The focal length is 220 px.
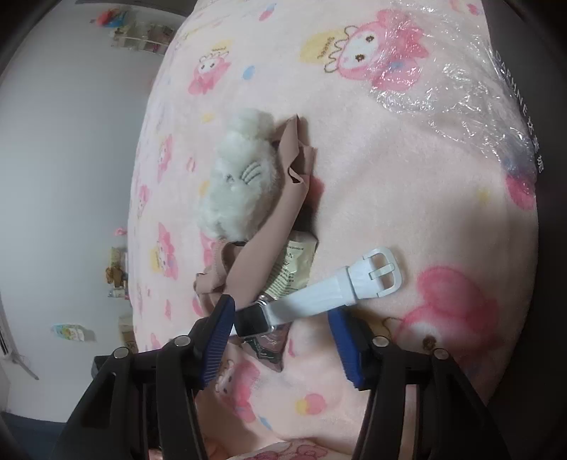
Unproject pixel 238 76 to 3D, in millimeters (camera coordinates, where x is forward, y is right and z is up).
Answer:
(165, -40, 159)

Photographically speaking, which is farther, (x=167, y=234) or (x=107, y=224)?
(x=107, y=224)

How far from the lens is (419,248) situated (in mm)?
82

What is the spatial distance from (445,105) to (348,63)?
0.065 m

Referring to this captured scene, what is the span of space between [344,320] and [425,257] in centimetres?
4.5

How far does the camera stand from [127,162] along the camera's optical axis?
4.455 ft

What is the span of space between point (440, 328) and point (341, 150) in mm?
100

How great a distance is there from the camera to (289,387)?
0.132 metres

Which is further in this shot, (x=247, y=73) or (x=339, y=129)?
(x=247, y=73)

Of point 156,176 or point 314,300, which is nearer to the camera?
point 314,300

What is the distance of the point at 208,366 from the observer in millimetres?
70

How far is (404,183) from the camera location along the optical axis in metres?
0.086

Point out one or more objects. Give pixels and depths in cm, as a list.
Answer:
- plush toy [241, 177]: 11.1 cm

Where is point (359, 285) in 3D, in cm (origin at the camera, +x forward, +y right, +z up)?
(9.0, 3.5, -1.9)

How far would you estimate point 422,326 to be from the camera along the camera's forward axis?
0.255ft

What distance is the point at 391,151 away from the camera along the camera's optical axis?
0.288 ft

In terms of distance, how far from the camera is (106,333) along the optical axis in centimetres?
142.1

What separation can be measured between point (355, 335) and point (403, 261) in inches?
1.54
